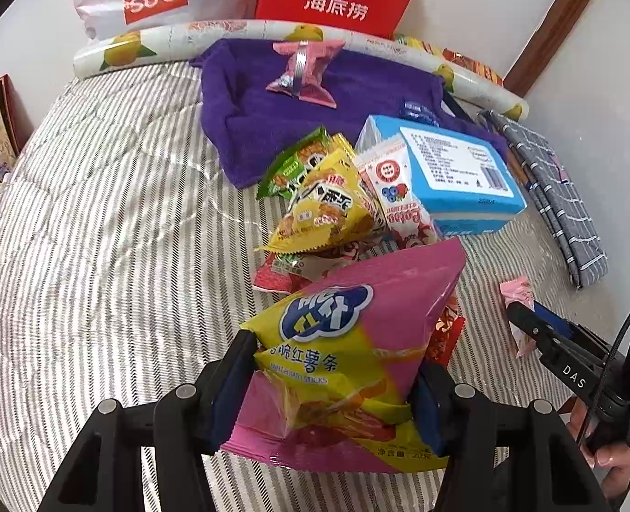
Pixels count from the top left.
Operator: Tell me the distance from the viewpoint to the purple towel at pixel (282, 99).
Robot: 27.3 centimetres
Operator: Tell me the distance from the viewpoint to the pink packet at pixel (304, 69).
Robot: 24.5 centimetres
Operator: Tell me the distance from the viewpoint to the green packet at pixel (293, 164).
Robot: 18.1 centimetres
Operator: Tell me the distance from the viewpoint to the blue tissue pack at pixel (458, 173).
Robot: 19.7 centimetres
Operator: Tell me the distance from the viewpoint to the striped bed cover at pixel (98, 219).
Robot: 16.9 centimetres
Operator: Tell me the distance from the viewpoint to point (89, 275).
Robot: 14.9 centimetres
